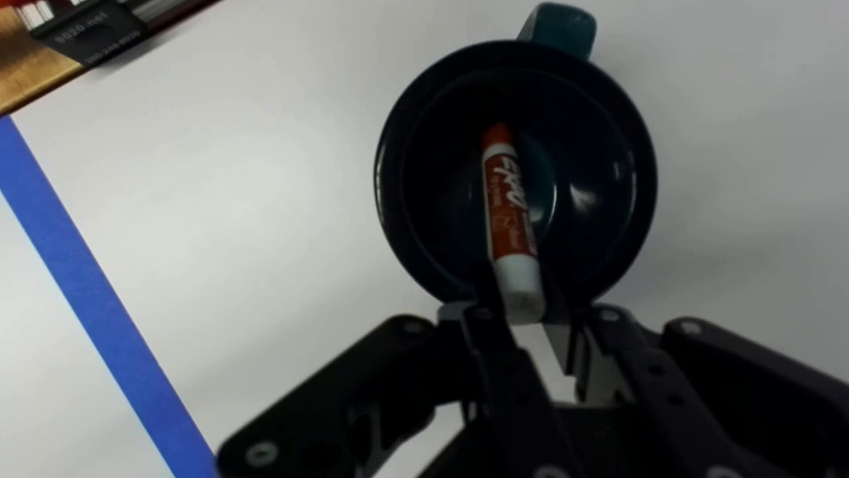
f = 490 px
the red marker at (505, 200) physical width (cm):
1.5
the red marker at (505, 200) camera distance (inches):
6.7
